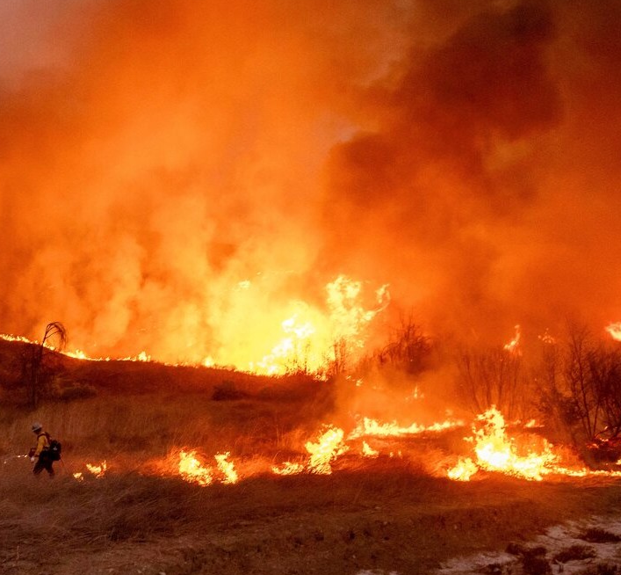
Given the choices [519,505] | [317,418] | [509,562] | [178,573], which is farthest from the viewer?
[317,418]

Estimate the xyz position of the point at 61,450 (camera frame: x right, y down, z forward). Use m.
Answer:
(-9.40, 6.01, 28.71)

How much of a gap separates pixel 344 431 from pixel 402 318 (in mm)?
29808

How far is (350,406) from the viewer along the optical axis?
153 ft

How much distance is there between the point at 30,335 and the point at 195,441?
41.5m

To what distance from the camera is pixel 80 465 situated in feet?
80.5

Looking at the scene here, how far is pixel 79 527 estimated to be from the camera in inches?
698

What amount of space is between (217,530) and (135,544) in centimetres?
211

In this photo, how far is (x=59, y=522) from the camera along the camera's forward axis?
58.5 ft

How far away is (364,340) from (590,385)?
22.4 metres

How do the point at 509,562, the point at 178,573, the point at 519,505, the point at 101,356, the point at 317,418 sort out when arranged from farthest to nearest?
the point at 101,356 > the point at 317,418 > the point at 519,505 > the point at 509,562 > the point at 178,573

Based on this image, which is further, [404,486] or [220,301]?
[220,301]

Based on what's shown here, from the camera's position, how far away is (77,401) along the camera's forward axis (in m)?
47.0

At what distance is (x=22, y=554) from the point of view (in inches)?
625

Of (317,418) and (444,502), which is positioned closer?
(444,502)

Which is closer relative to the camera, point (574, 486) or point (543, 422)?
point (574, 486)

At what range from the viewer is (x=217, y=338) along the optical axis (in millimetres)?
71315

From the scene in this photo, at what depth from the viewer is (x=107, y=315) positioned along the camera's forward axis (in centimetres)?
7052

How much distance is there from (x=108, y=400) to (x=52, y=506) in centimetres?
2869

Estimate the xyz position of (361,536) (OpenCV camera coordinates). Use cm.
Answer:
(124, 596, 1892)

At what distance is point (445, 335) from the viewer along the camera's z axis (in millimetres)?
67547

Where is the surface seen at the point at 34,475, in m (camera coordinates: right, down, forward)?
(-7.88, 5.24, 21.80)

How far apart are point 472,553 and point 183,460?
11612 mm
